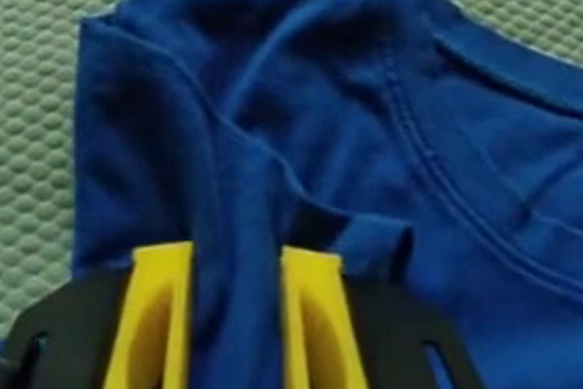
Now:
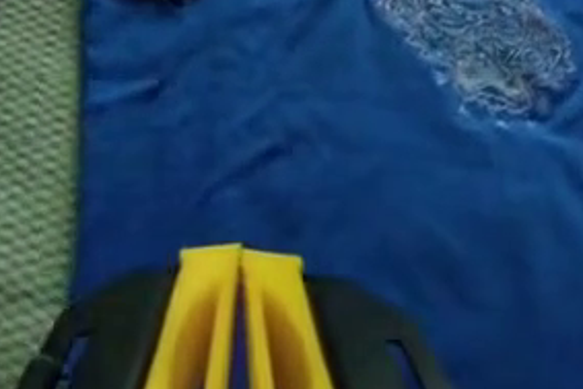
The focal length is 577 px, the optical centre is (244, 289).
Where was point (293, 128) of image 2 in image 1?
out of view
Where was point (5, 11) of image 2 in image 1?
out of view
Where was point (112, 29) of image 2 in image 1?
out of view
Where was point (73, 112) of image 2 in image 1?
out of view
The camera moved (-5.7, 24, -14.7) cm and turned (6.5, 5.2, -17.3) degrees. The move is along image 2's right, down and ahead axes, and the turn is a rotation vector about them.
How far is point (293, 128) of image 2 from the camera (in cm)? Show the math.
Same point in image 1: out of view, so can't triangulate
Depth by eye ≈ 26.8 cm
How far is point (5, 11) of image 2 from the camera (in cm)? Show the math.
Same point in image 1: out of view, so can't triangulate
Depth by eye ≈ 27.4 cm
